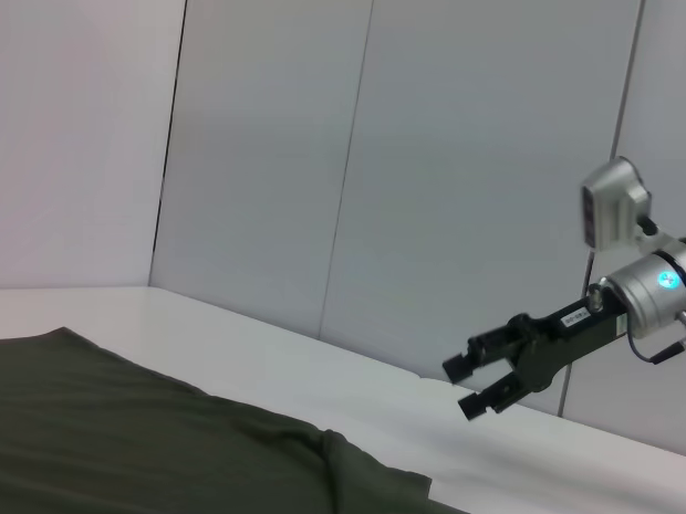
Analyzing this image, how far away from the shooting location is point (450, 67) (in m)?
0.924

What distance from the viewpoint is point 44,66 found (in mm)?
1004

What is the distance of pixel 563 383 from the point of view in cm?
83.8

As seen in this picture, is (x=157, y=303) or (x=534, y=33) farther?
(x=157, y=303)

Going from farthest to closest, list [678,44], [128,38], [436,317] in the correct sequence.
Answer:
[128,38]
[436,317]
[678,44]

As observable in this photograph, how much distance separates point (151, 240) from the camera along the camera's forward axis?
1217 millimetres

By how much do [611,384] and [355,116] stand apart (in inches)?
19.99

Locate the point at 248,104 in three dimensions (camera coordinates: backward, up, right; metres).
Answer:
(-1.114, 0.252, -0.156)

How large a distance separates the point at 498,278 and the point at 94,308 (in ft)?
1.911

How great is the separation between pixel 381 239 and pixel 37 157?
534 millimetres

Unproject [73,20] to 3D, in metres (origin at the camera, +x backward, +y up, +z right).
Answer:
(-1.023, 0.357, -0.405)

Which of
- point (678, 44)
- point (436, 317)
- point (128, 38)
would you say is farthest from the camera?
point (128, 38)

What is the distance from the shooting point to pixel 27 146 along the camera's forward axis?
100.8cm

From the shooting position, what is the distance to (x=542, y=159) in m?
0.856

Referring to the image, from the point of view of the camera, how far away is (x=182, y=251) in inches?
47.04

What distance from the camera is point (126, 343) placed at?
2.776 ft

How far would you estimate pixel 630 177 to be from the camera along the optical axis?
556 mm

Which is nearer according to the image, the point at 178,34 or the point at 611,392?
the point at 611,392

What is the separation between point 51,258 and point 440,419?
0.681 metres

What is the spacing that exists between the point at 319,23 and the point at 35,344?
0.617m

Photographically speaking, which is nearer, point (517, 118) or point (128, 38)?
point (517, 118)

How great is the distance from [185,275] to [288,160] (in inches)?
11.56

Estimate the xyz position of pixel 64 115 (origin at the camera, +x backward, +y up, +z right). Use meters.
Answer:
(-1.043, 0.218, -0.427)
